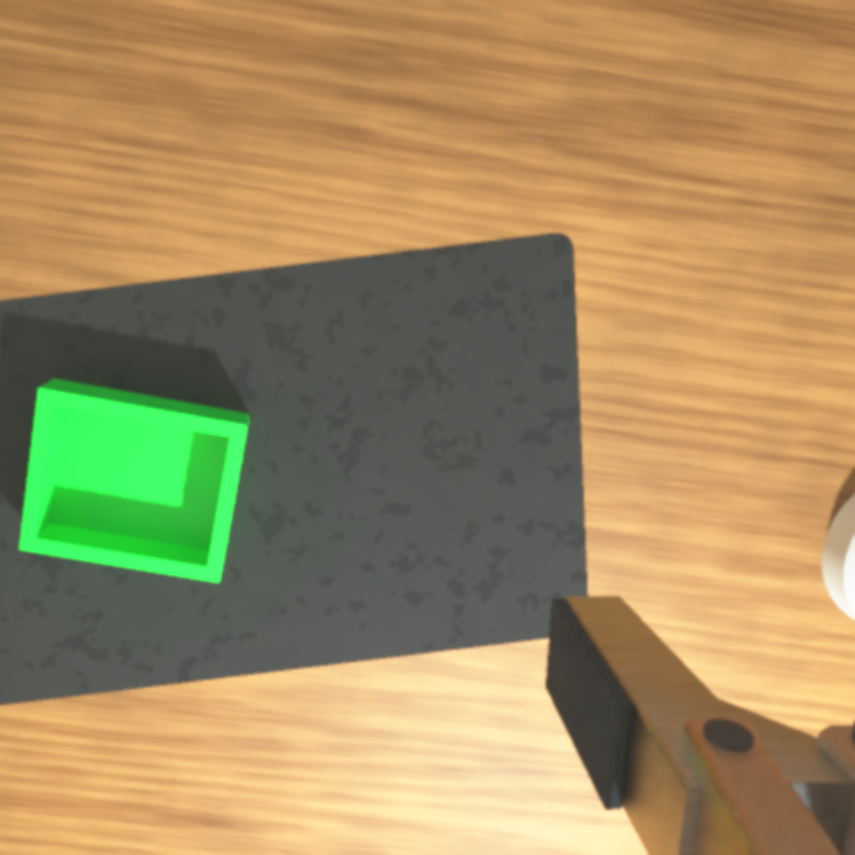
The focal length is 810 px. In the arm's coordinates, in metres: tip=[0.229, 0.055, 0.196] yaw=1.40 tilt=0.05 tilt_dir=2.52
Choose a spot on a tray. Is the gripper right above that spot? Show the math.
Tray: at (132, 480)
Where the gripper would land: (275, 356)
Offset right in the picture ≈ -0.072 m
Offset up in the picture ≈ -0.060 m
Picture right, in the arm's axes = (cos(yaw), sin(yaw)) = (cos(1.40), sin(1.40)) = (0.170, 0.985)
Picture up, in the arm's axes = (-sin(yaw), cos(yaw)) = (-0.985, 0.170)
Move = offset right × picture right + offset up × picture up = -0.072 × (0.170, 0.985) + (-0.060) × (-0.985, 0.170) = (0.047, -0.081) m
Target = tip + move = (0.229, 0.055) + (0.047, -0.081) = (0.276, -0.026) m
Distance to move = √(0.047² + (-0.081)²) = 0.094 m
Lined up (within 0.02 m)? 0.094 ≥ 0.02, so no
